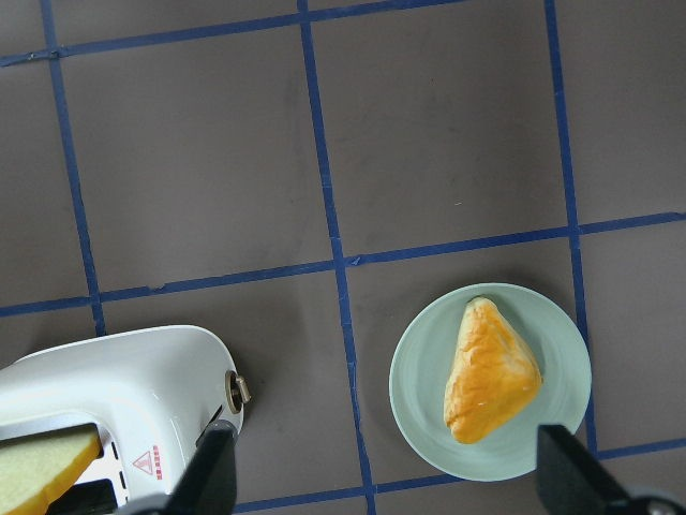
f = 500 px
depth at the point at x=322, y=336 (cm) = 50.7
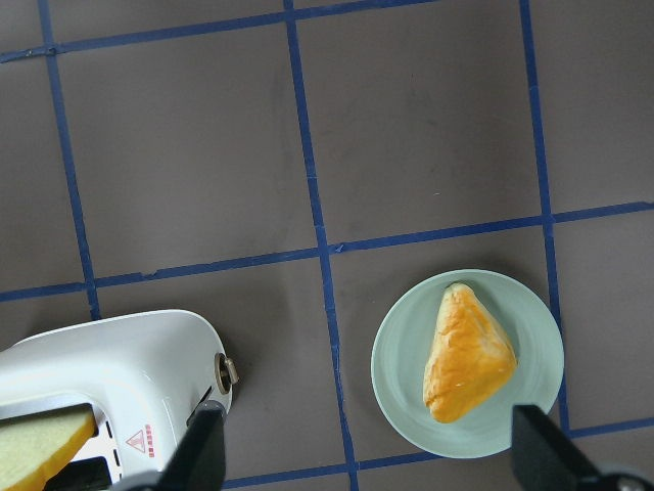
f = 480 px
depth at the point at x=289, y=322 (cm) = 50.6
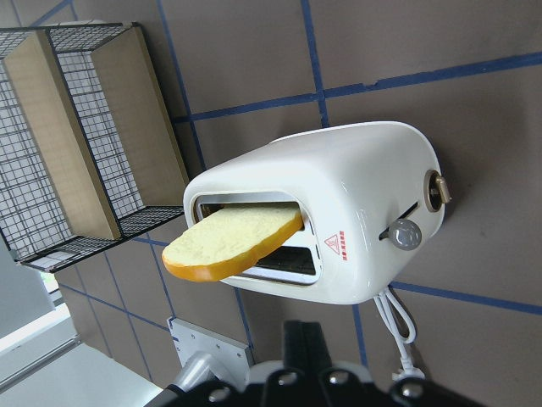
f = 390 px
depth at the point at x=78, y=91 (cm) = 68.9
